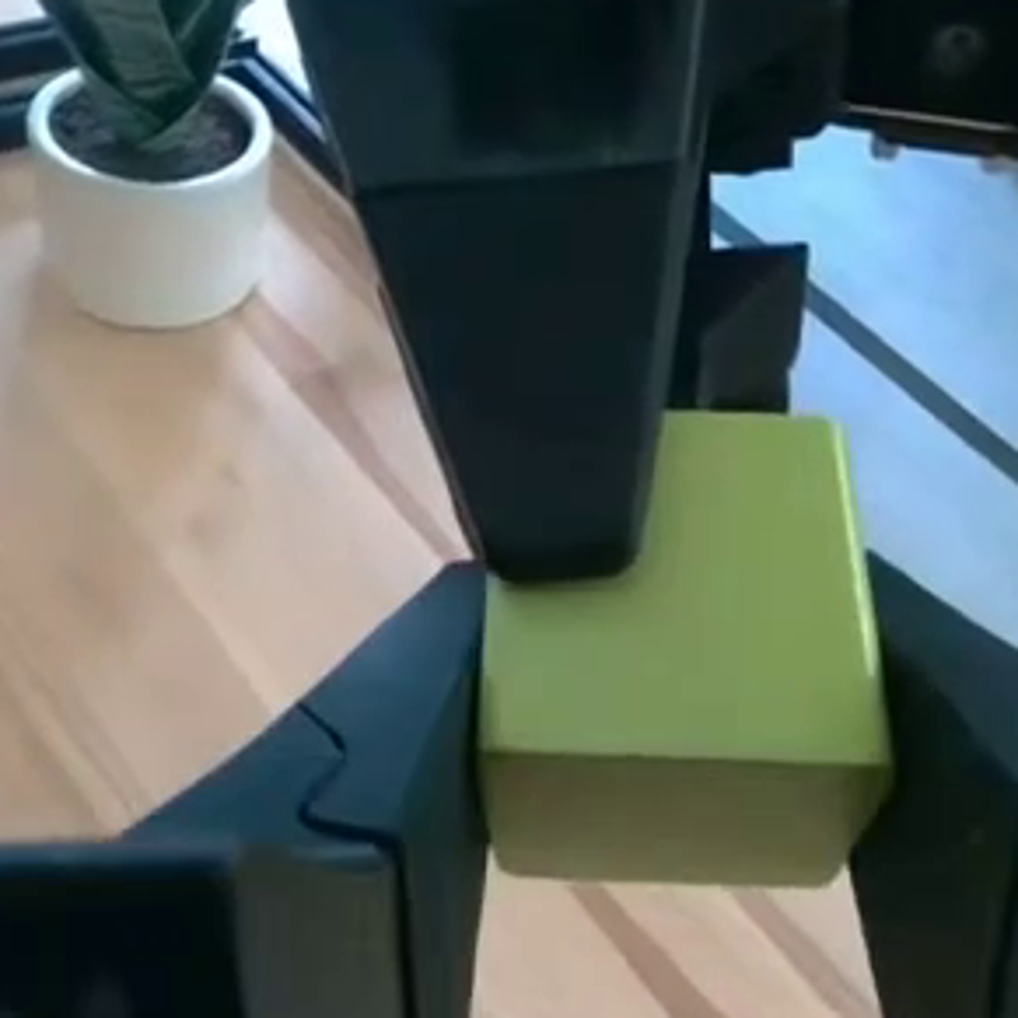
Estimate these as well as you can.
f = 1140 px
From the image, the width of the light green block is estimated at 3.0 cm.
Relative to the camera, the light green block sits at a depth of 8.3 cm.
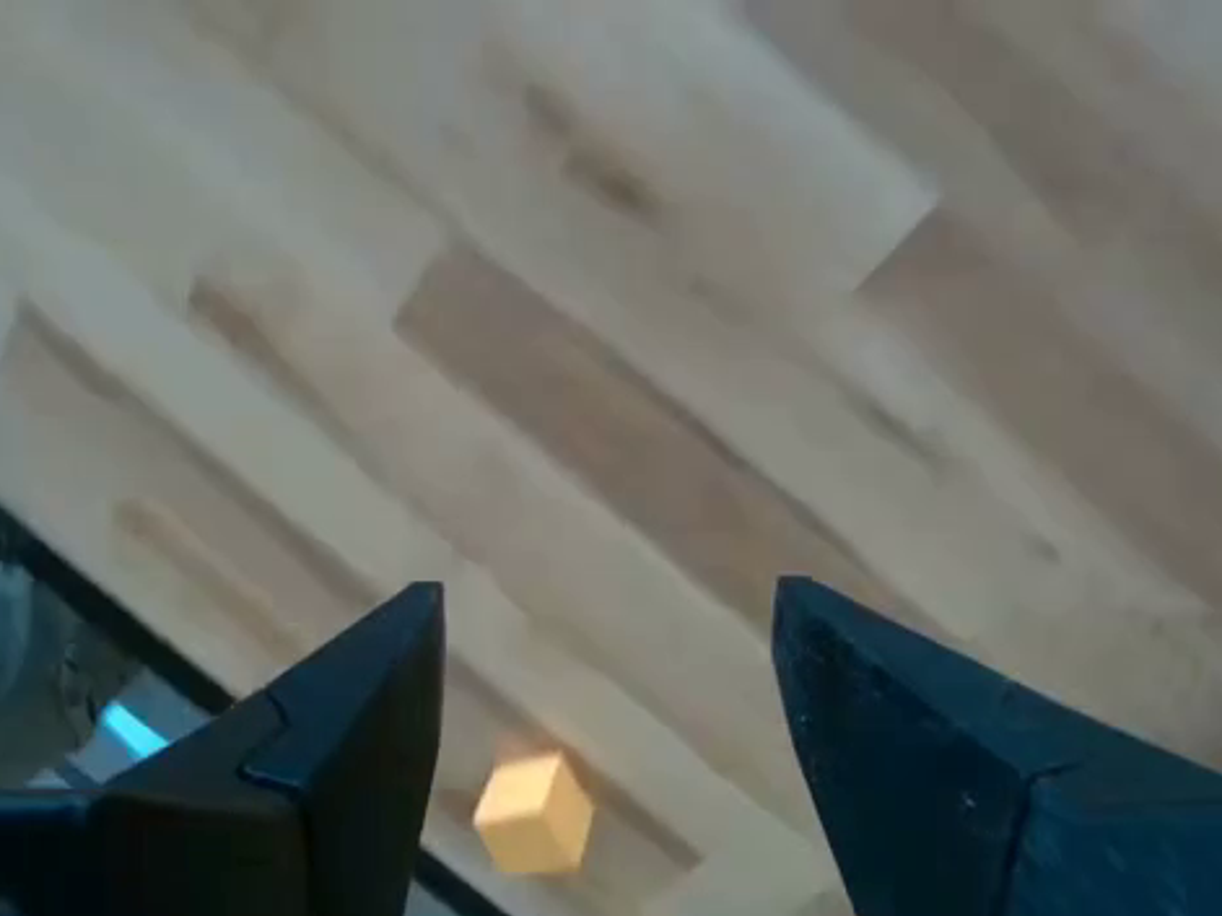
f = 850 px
From the image, the width of the small orange cube block is estimated at 4.6 cm.
Relative to the camera, the small orange cube block sits at a depth of 30.6 cm.
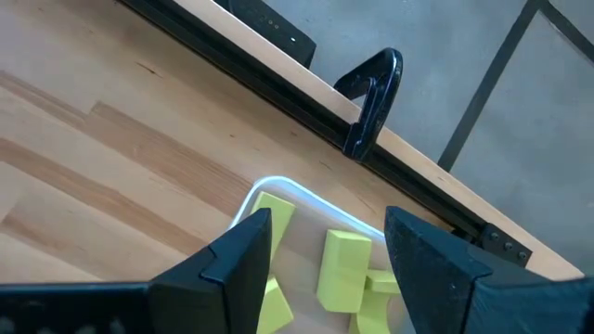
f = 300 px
Relative to the camera, the light green block at column 347, row 249 sits at a depth of 24.9 cm.
